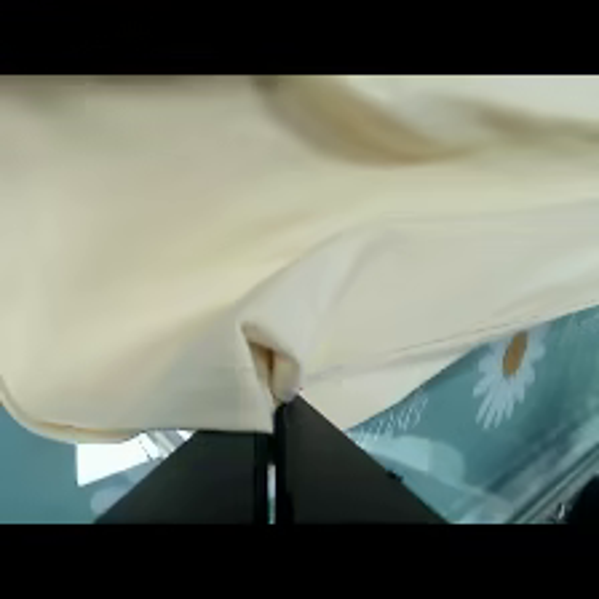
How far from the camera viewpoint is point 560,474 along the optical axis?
27.31 inches

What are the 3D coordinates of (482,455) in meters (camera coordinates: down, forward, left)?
(0.120, 0.525, -0.166)

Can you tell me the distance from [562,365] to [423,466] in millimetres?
215

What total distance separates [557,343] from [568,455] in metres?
0.195

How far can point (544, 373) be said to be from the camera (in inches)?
22.12

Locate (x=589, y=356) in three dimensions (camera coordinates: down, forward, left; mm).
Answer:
(47, 634, -306)

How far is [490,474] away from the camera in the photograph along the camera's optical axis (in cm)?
55.1

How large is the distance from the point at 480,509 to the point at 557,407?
13.5 cm

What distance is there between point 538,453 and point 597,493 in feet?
0.748

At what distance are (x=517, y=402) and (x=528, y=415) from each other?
0.121 ft

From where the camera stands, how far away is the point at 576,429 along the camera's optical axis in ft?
2.238

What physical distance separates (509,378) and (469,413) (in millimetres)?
57

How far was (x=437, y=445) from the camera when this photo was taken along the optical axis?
0.460m

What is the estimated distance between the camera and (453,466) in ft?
1.612

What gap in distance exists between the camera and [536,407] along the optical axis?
0.576 m

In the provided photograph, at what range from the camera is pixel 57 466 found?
241mm

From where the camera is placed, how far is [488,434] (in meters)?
0.519

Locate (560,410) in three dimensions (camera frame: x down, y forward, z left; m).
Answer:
(0.098, 0.626, -0.274)
